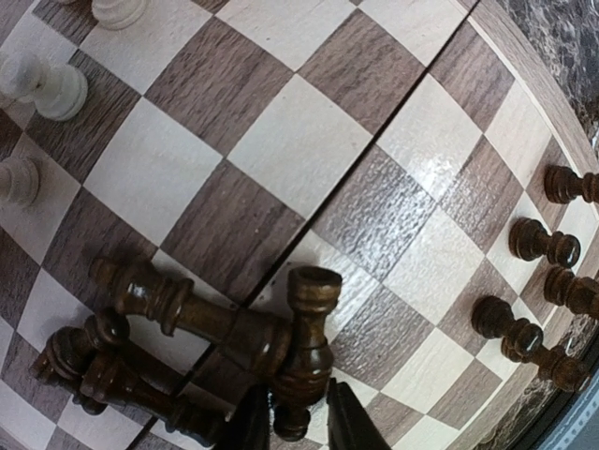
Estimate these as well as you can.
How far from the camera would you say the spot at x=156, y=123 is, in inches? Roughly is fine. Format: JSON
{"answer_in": 3}
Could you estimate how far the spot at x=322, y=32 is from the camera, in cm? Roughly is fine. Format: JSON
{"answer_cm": 8}
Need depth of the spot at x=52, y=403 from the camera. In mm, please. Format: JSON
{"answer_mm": 85}
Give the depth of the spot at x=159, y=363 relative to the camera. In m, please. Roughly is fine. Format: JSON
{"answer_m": 0.09}
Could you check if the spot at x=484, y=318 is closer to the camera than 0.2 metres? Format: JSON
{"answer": true}
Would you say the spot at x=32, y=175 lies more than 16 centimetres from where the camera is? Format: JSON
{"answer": false}
